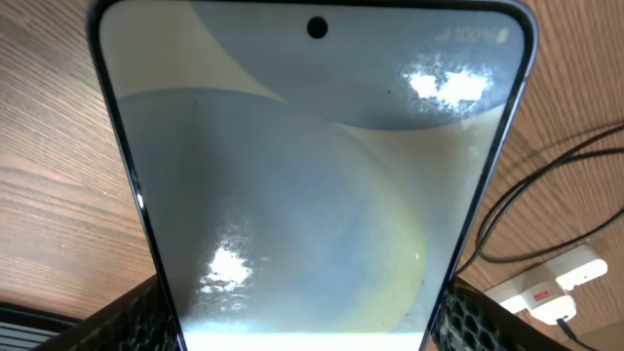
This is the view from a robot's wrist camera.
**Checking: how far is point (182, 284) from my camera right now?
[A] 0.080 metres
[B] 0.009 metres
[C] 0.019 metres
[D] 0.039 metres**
[A]

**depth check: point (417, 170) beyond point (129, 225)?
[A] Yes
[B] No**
[B]

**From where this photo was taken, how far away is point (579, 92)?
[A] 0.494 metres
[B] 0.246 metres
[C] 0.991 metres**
[B]

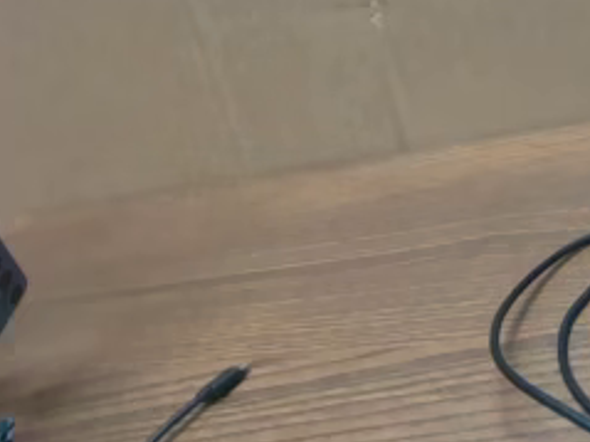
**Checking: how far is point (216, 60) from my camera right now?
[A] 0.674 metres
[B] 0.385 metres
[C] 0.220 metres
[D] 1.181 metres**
[A]

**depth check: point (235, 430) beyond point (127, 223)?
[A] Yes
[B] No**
[B]

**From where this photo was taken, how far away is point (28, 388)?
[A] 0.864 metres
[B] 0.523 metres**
[B]

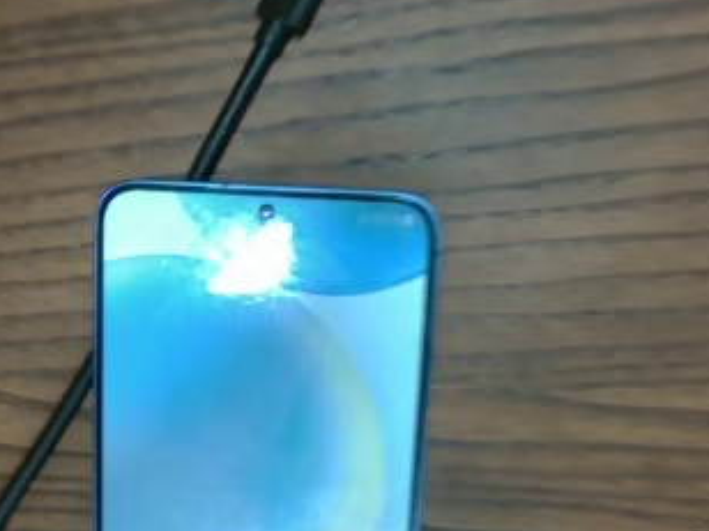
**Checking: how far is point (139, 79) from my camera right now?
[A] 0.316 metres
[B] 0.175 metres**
[B]

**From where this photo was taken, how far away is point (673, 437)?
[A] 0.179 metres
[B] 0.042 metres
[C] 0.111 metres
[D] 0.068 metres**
[A]

